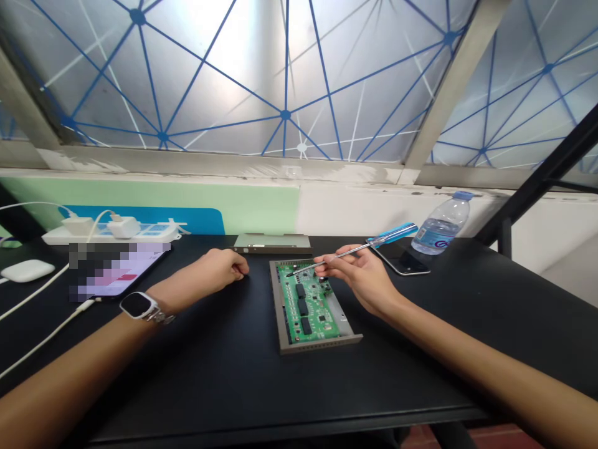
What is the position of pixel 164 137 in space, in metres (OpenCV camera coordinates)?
(-0.289, -0.249, 0.416)

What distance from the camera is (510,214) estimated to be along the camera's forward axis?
1.711ft

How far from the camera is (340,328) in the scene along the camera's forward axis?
27.3cm

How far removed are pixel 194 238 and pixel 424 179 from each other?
704mm

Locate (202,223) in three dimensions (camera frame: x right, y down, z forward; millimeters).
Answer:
(-243, -4, 491)

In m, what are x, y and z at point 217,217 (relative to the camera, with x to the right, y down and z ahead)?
(-0.202, -0.025, 0.484)

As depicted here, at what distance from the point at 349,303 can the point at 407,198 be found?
368 mm

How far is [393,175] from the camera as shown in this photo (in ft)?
1.72

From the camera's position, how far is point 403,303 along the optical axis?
244 mm

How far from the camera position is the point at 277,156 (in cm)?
47.1

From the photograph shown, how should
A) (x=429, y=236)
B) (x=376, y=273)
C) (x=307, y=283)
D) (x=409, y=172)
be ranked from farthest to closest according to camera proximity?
1. (x=409, y=172)
2. (x=429, y=236)
3. (x=307, y=283)
4. (x=376, y=273)

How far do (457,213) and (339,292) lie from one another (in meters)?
0.33

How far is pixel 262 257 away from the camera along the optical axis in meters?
0.41

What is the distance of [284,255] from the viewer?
420 mm

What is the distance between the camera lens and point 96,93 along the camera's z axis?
354 millimetres

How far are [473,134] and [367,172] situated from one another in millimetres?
319

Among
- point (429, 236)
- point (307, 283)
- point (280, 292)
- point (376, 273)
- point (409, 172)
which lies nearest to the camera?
point (376, 273)

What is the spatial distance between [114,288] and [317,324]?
0.32 m

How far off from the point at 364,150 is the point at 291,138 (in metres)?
0.18

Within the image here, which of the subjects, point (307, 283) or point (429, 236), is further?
point (429, 236)

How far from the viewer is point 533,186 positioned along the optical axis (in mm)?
465

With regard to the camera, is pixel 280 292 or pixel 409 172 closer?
pixel 280 292
